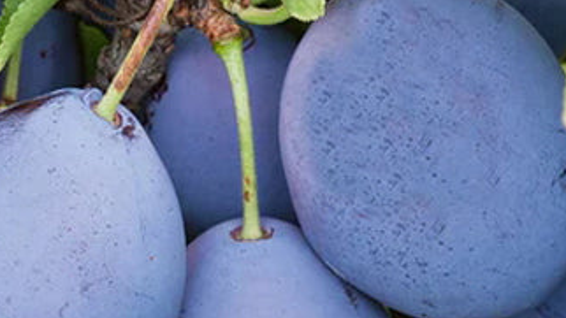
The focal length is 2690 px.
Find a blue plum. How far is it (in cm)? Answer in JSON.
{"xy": [25, 283], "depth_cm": 30.1}
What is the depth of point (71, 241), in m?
0.302
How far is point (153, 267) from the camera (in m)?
0.307
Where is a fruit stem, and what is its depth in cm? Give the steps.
Position in the image: (243, 134)
Edges: (232, 25), (255, 241)
Span in the image = sqrt((255 - 232)^2 + (241 - 25)^2) = 217 px
Physical span ≈ 2.6 cm
Depth = focal length * physical span / span in the image = 2690 * 2.6 / 217 = 32.2 cm
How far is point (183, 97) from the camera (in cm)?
33.1
